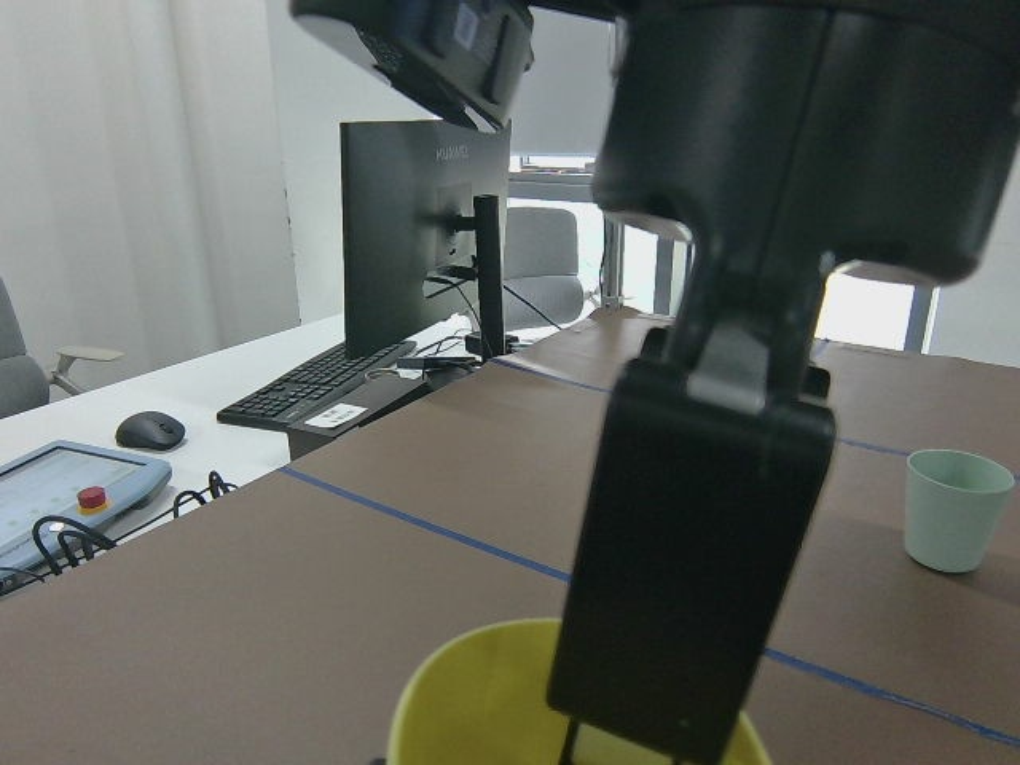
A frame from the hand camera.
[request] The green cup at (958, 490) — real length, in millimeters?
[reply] about 100mm
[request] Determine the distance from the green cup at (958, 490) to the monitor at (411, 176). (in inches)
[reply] about 31.2in
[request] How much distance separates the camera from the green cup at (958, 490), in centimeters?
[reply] about 58.4cm
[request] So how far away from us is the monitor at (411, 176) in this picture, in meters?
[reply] about 1.066m
